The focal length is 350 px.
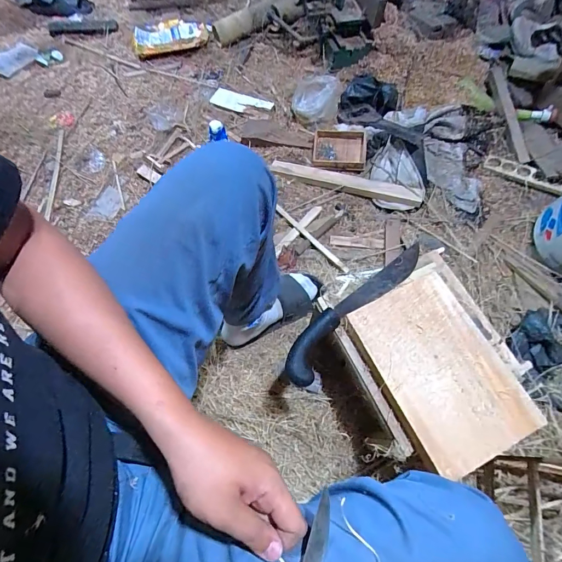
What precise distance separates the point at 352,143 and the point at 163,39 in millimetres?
832

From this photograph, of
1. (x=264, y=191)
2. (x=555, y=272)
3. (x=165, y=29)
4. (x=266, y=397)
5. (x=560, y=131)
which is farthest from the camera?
(x=165, y=29)

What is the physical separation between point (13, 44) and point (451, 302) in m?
1.71

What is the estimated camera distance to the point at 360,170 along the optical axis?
3.517ft

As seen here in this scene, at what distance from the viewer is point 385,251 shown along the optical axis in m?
0.97

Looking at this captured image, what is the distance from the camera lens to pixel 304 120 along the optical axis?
1.13 metres

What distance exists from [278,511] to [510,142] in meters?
1.31

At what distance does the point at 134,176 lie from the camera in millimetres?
1052

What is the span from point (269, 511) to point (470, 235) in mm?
970

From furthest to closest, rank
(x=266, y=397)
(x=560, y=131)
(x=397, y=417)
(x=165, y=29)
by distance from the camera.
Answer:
(x=165, y=29), (x=560, y=131), (x=266, y=397), (x=397, y=417)

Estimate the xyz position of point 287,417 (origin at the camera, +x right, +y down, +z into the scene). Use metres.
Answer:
(0.014, 0.284, 0.733)

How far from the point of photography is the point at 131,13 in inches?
54.39

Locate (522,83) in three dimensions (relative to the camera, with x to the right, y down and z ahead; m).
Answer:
(0.850, -0.695, 1.236)

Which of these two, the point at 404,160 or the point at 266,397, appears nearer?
the point at 266,397

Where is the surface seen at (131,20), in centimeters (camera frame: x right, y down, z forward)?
(-57.6, -100.5, 135.4)

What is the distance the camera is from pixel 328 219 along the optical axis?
40.92 inches

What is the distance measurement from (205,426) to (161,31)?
150.5 centimetres

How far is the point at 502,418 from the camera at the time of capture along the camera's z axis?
0.54m

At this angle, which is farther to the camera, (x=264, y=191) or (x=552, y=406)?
(x=552, y=406)

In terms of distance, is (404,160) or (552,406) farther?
(404,160)

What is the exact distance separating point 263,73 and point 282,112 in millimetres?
222

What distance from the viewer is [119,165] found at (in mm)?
1068

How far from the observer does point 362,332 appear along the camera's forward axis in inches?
23.32
